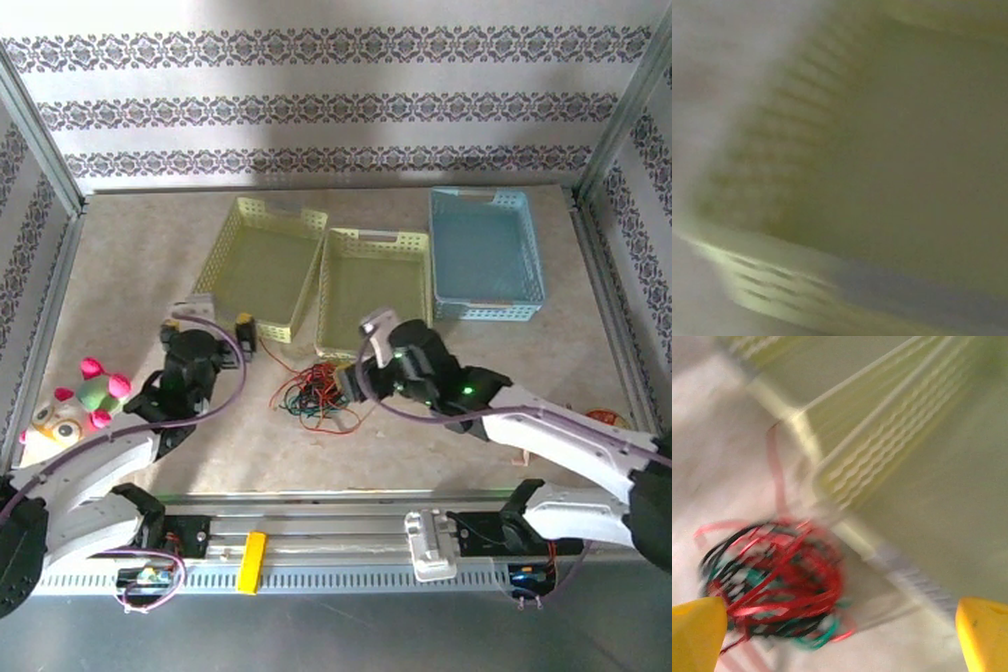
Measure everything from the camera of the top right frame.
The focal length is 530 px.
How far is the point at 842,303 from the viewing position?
20.3cm

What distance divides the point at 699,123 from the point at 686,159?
3.2 centimetres

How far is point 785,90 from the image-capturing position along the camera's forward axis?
25.0 cm

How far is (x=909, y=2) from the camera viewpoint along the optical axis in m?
0.402

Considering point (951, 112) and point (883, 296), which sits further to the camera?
point (951, 112)

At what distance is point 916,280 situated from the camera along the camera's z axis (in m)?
0.179

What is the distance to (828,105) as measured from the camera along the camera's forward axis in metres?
0.310

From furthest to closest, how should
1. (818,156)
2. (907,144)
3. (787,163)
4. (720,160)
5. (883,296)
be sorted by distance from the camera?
(907,144) > (818,156) > (787,163) > (720,160) > (883,296)

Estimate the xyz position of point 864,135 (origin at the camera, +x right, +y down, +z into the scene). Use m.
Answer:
(0.016, -0.021, 0.334)

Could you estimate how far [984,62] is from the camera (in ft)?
1.264

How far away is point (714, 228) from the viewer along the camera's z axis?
0.196 meters

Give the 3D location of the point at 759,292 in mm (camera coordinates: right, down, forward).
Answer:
(-34, 53, 230)

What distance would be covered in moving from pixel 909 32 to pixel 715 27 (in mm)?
154

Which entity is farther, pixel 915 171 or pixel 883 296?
pixel 915 171

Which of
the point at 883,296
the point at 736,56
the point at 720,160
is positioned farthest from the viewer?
the point at 736,56

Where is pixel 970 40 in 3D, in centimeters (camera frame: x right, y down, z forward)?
(10.3, -10.1, 40.2)

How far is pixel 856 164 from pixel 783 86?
0.290 ft

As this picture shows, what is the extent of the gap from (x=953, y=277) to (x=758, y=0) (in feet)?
0.972

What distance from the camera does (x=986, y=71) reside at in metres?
0.378

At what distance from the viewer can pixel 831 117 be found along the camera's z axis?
320mm

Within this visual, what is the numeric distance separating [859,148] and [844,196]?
0.039 meters

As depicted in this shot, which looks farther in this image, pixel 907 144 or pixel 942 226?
pixel 907 144

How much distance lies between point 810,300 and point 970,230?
0.371 ft
